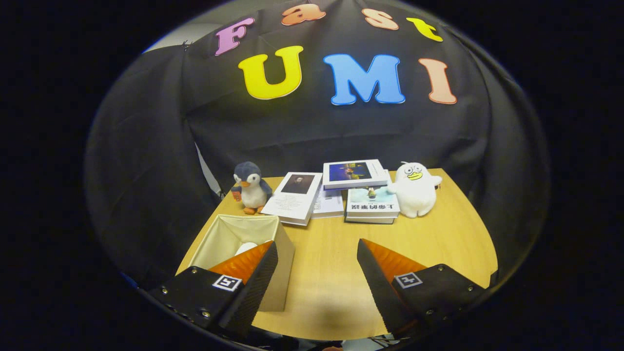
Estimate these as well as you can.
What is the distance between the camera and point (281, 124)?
Approximately 30 inches.
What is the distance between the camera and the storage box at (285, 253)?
Approximately 14 inches.
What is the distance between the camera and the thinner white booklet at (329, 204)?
Approximately 22 inches.
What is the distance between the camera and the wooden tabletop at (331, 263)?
Approximately 16 inches.
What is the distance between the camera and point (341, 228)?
Approximately 20 inches.
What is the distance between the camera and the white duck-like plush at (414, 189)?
Approximately 18 inches.
